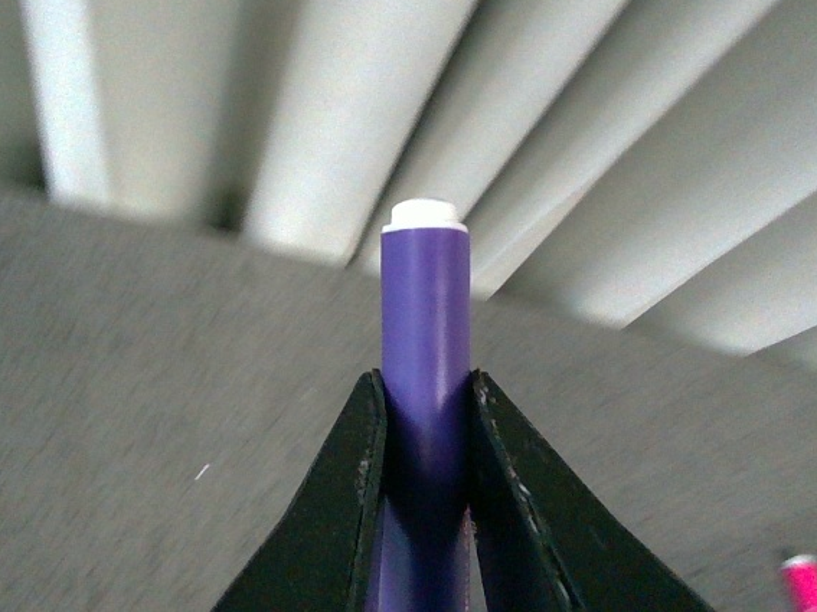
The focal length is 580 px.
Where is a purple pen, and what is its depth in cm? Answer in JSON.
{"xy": [425, 326], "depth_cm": 9.1}
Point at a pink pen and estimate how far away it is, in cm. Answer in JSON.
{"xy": [803, 585], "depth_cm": 35.5}
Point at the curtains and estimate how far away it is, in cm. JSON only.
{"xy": [340, 51], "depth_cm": 26.4}
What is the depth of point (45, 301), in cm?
30.1
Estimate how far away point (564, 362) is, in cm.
39.7
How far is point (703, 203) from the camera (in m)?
0.353
